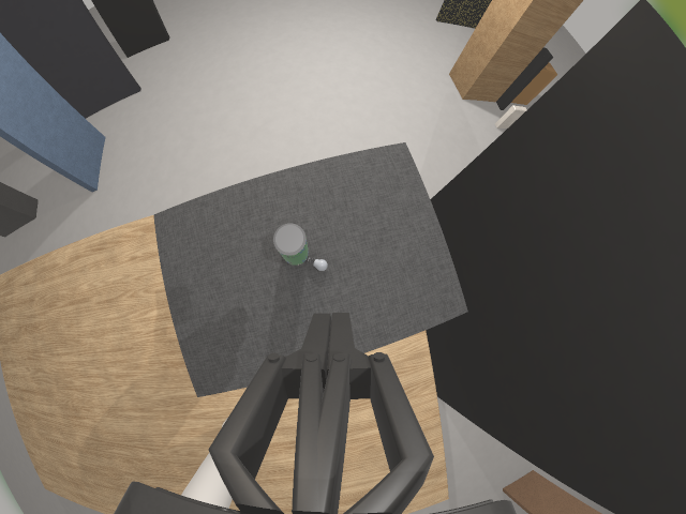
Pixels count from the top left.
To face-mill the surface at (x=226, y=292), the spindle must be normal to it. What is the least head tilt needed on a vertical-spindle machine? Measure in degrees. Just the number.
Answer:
0
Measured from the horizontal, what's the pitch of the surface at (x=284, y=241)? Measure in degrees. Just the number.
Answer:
0
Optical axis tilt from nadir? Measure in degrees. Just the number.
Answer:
10
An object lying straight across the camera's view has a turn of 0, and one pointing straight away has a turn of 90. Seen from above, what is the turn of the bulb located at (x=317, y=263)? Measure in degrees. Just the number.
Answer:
23
